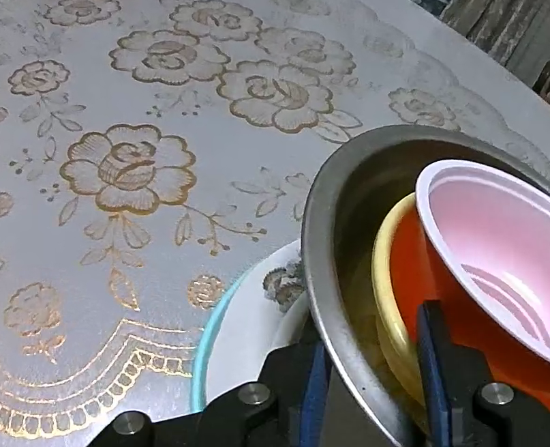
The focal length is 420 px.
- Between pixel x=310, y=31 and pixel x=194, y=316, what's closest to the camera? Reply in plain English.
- Pixel x=194, y=316 is nearer the lens.
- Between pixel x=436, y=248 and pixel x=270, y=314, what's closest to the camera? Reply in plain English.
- Pixel x=436, y=248 is nearer the lens.
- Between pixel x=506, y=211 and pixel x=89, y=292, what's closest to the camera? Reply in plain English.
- Pixel x=506, y=211 is nearer the lens.
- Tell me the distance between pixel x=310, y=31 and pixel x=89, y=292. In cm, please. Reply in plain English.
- ~40.6 cm
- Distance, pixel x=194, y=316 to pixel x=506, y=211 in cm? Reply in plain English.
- Just about 16.3 cm.
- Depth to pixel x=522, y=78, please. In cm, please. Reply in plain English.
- 212.5 cm from the camera.
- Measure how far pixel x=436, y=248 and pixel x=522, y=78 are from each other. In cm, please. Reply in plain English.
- 263.1 cm or so.
